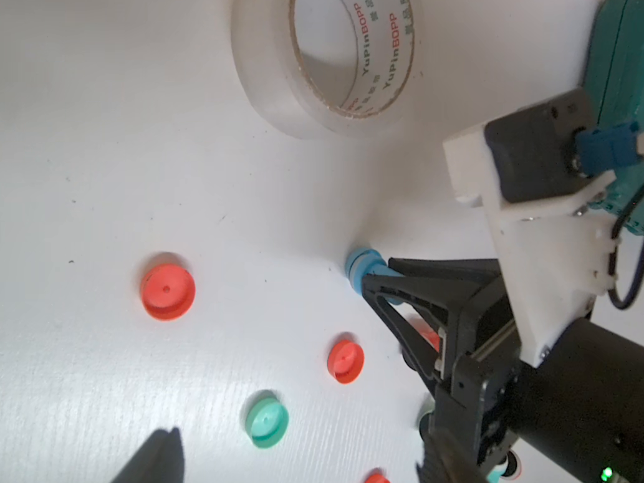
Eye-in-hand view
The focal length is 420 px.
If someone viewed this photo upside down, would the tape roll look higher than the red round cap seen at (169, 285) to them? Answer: No.
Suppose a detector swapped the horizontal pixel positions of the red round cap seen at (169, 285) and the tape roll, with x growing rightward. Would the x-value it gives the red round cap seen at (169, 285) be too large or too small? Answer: Too large.
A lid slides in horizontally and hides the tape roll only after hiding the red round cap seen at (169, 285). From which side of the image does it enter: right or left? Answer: Left.
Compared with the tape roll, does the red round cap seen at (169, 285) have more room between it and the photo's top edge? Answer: Yes.
